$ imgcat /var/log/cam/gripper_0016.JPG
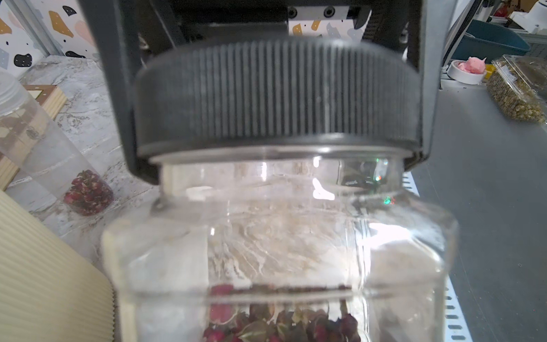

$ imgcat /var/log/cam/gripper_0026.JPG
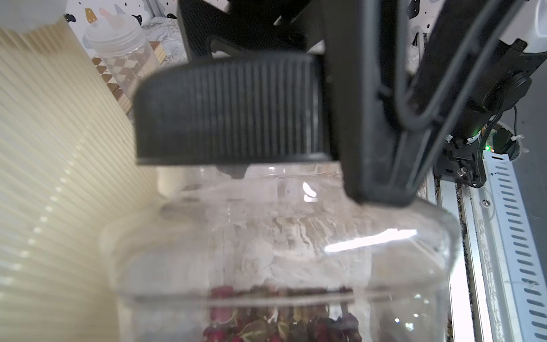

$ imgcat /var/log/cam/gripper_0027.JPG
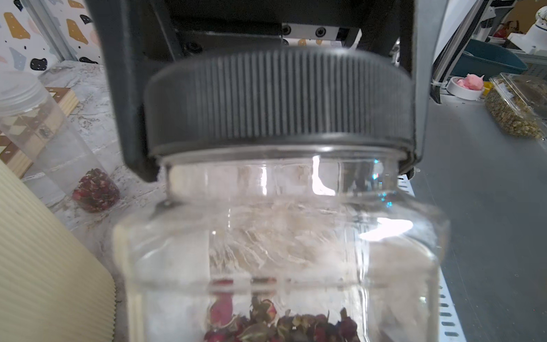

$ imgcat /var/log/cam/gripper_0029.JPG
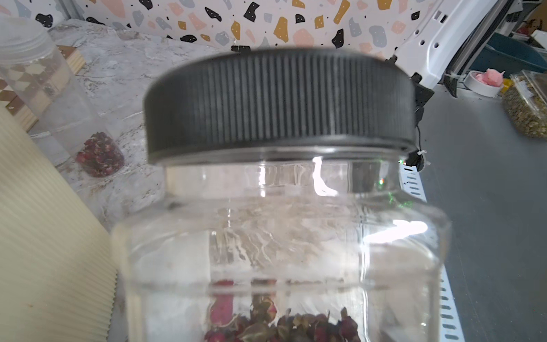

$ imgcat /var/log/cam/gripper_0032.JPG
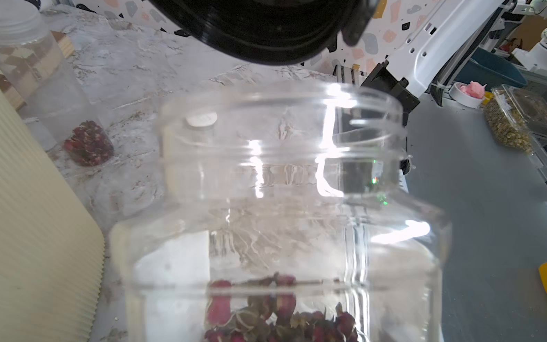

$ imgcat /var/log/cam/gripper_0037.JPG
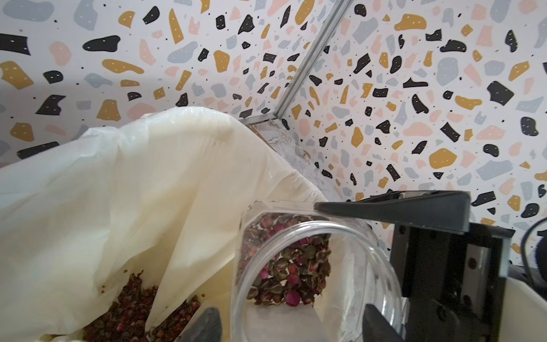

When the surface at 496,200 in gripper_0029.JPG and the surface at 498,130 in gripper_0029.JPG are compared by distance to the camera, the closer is the surface at 496,200 in gripper_0029.JPG.
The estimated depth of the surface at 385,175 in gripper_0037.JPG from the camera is 724 millimeters.
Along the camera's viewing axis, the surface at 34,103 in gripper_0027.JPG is 265 millimeters out.
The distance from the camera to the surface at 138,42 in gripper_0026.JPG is 286 millimeters.
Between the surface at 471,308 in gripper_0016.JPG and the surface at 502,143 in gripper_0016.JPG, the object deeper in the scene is the surface at 502,143 in gripper_0016.JPG.
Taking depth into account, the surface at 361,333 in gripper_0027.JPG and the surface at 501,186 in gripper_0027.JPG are 604 millimeters apart.
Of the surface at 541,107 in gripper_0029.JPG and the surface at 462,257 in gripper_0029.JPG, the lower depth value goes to the surface at 462,257 in gripper_0029.JPG.
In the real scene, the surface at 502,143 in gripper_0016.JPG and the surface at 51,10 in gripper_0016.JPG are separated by 1073 millimeters, point to point.
